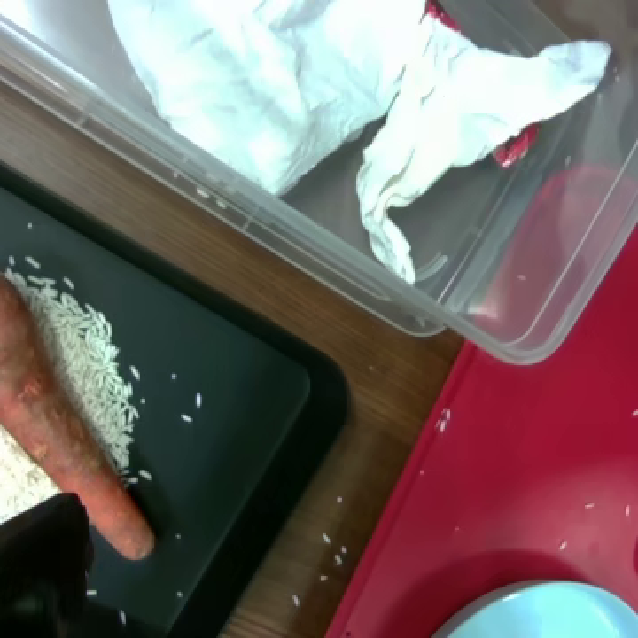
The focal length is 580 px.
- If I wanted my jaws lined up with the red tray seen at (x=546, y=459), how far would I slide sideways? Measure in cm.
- 10.3 centimetres right
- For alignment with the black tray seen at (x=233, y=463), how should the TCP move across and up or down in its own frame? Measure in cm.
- 7.0 centimetres left and 11.9 centimetres down
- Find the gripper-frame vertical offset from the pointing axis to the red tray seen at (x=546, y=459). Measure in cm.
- 15.2 centimetres down
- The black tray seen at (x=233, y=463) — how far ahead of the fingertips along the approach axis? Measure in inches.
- 6.2 inches
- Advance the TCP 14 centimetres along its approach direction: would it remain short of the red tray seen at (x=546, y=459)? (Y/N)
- Y
